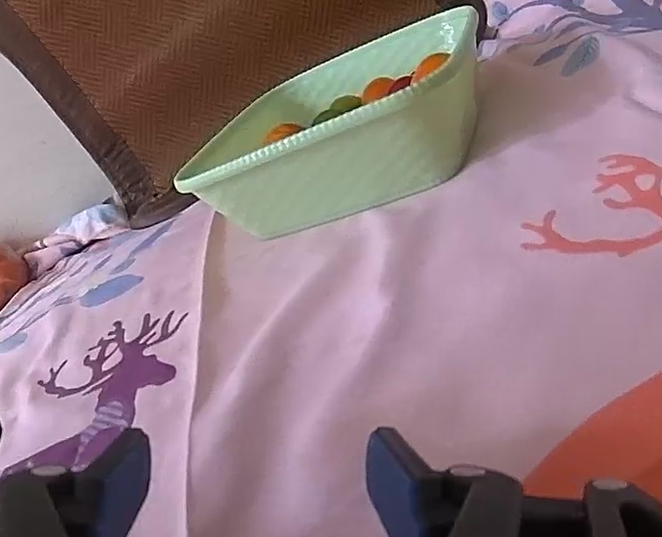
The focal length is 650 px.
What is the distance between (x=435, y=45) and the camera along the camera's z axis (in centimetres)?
41.1

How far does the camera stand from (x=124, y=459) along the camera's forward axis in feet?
0.373

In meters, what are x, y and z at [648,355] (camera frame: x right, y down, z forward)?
(0.092, 0.024, 0.171)

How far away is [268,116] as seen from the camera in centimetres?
44.9

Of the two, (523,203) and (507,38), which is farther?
(507,38)

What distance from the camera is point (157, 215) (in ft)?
1.812

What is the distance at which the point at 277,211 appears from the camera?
0.342m

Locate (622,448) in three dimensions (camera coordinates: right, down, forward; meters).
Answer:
(0.076, 0.045, 0.152)

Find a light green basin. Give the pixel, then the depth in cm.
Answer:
[359,165], 30.9 cm

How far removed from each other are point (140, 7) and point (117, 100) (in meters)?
0.092

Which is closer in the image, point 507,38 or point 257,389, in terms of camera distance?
point 257,389

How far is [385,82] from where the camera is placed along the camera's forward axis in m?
0.417

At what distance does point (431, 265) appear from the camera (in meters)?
0.257

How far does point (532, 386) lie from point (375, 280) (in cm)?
9.5

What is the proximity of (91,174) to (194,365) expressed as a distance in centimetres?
41.2

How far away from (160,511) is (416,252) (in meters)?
0.142

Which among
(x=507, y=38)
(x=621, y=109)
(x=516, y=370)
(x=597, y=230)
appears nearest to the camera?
(x=516, y=370)

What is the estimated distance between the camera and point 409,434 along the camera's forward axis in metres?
0.192
